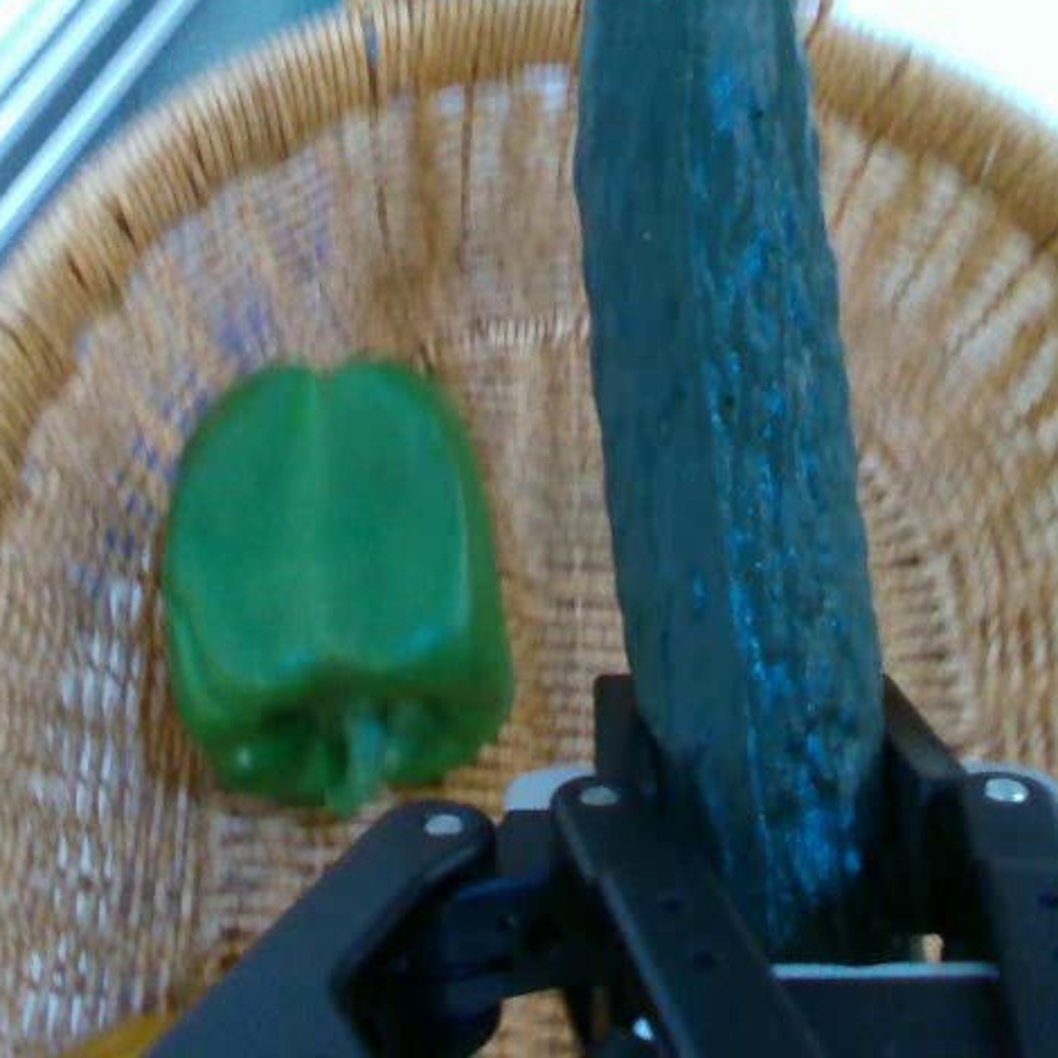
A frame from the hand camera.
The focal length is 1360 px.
Prompt: distance from camera to the cucumber? In centimeters, please.
Response: ~14.5 cm

Prompt: Quick one: the basket or the pepper, which is farther out from the camera?
Response: the basket

Prompt: I'm curious how wide the pepper is. In centimeters, please.
Response: ~6.2 cm

